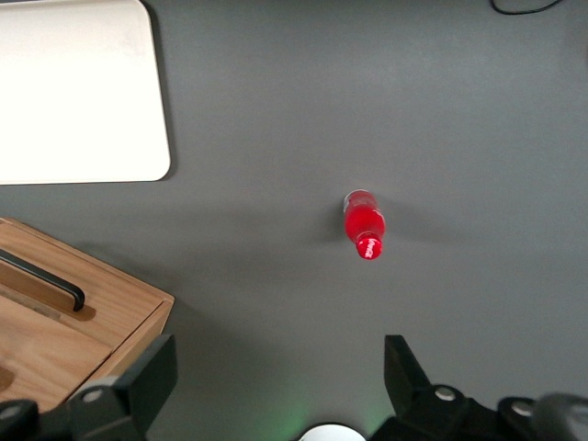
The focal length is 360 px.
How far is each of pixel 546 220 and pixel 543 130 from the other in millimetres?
139

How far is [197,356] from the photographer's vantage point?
687 millimetres

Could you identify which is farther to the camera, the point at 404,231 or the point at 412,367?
the point at 404,231

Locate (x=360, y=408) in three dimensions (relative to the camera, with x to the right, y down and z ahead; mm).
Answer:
(122, 367, 687)

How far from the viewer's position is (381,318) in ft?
2.052

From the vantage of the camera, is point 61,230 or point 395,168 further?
point 61,230

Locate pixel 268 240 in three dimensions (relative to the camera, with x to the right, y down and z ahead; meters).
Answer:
(-0.050, 0.033, 0.602)

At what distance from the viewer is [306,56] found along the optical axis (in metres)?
0.512

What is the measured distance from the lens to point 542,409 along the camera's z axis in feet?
0.287

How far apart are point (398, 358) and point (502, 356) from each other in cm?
63.6

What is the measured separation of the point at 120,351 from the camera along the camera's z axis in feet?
1.624

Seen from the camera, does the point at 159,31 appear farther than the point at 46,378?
Yes

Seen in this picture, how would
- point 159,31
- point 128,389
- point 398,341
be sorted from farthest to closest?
point 159,31
point 398,341
point 128,389

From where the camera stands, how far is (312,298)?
626 mm

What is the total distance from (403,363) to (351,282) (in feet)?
1.648

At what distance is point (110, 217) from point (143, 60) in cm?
27.0

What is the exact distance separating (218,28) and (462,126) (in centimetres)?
38.6

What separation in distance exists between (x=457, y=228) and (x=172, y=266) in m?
0.491

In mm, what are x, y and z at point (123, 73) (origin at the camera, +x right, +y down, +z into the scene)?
(-270, -229, 542)

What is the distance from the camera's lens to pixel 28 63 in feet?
1.814

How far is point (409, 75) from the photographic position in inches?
19.96

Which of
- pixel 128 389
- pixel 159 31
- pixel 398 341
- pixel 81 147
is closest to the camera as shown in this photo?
pixel 128 389

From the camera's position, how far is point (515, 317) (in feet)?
1.974
